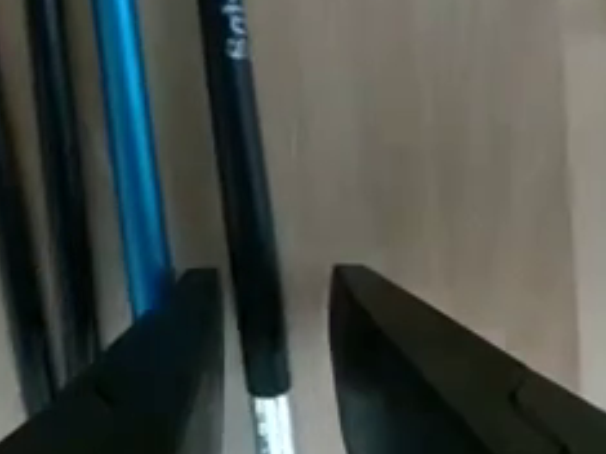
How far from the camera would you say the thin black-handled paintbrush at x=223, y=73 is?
0.103 meters

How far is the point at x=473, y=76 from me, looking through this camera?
0.108 meters

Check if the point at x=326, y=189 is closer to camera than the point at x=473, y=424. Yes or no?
no

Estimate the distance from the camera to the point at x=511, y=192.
0.112 meters

